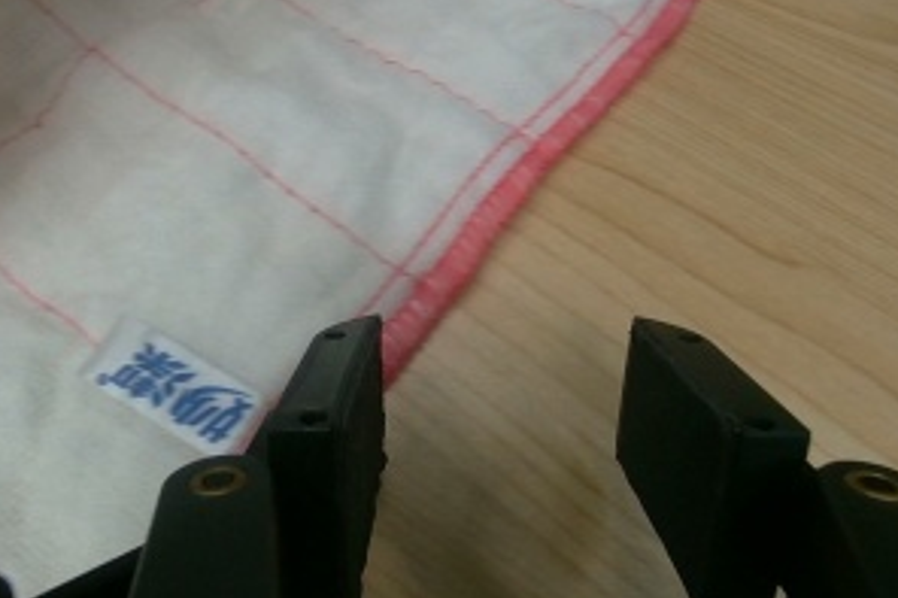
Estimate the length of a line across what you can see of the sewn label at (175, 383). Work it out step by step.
Actual size ≈ 1.3 cm
Edges: (154, 419), (194, 355)
Apparent size = sqrt((194 - 154)^2 + (419 - 355)^2) = 75 px
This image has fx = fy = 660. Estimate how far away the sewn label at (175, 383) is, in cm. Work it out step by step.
Distance from the camera = focal length * actual size / apparent size = 660 * 1.3 / 75 = 11.4 cm
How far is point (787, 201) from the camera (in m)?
0.15
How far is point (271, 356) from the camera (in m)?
0.12
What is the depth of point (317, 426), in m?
0.07
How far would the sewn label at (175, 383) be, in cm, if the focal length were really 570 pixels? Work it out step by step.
Distance from the camera = focal length * actual size / apparent size = 570 * 1.3 / 75 = 9.9 cm
